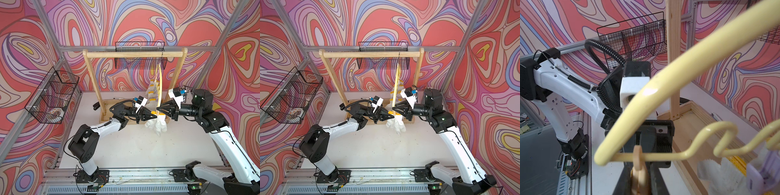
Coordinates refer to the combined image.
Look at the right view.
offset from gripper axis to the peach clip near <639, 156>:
Left by 3 mm, up by 21 mm.
